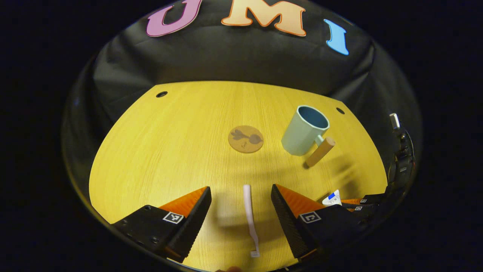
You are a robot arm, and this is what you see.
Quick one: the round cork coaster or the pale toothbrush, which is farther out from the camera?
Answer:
the round cork coaster
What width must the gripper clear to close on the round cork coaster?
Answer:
8.0 cm
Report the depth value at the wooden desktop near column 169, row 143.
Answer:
24.4 cm
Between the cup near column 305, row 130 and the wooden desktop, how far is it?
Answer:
28.8 cm
